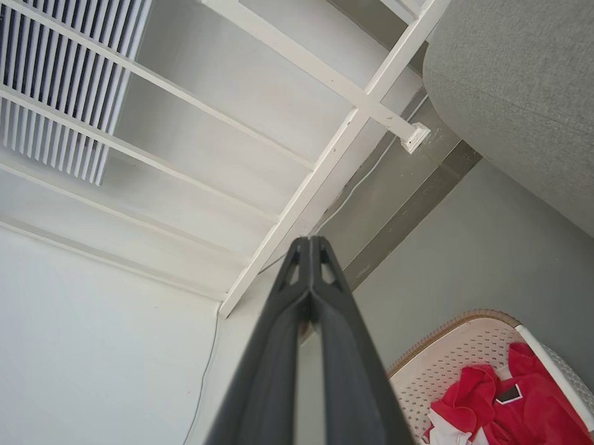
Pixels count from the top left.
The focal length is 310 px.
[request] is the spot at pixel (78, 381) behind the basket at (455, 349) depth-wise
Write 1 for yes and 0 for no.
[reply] 1
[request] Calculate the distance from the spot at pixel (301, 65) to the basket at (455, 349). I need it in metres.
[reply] About 0.621 metres.
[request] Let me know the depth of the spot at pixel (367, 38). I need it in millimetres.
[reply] 854 millimetres or so.
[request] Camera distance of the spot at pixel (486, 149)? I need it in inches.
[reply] Roughly 13.0 inches from the viewpoint.
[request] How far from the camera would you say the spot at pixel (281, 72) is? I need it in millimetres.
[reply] Maybe 896 millimetres.
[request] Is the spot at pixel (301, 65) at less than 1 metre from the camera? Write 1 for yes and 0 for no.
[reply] 1
